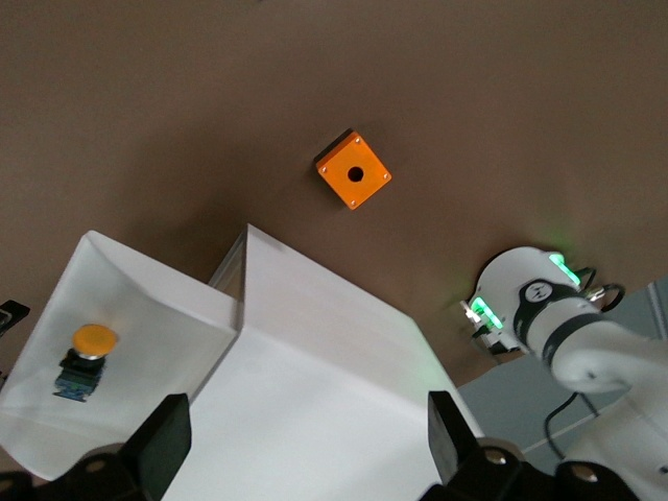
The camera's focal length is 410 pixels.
1. A case fits the orange box seen at (351, 167) snugly. Would there be room to spare if the yellow button seen at (94, 339) were put in it instead?
yes
2. Would turning the camera to the left make the yellow button seen at (94, 339) drift toward the edge of the frame?
no
3. If an opening were sized for the orange box seen at (351, 167) but the yellow button seen at (94, 339) needed to pass through, would it be too narrow or too wide?
too wide
